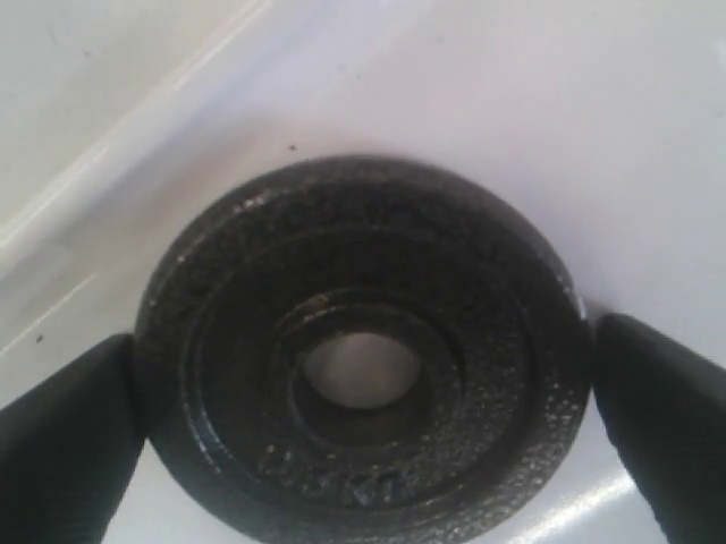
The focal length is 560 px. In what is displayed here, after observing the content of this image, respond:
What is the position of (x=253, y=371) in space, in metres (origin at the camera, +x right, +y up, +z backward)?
(-0.020, -0.022, -0.102)

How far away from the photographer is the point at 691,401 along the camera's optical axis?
80mm

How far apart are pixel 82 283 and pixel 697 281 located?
123mm

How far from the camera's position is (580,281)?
112mm

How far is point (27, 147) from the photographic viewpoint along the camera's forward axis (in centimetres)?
10.4

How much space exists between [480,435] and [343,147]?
0.198 ft

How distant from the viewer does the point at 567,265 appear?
11.1 centimetres

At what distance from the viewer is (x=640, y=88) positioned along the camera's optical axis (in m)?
0.10

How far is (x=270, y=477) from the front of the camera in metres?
0.11

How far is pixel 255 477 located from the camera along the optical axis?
0.11 m

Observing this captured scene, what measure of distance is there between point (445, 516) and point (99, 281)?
8.2 cm

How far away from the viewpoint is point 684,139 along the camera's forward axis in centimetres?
10.4

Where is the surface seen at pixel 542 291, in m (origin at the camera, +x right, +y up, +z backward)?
(0.032, -0.008, -0.099)

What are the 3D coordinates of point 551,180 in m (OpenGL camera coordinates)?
(0.036, 0.013, -0.106)

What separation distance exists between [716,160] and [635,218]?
0.02 meters

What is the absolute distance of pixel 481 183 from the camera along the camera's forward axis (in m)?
0.10

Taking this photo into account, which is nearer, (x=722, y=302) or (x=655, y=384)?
(x=655, y=384)

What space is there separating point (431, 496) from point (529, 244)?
0.174 ft

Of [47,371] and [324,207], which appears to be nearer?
[324,207]
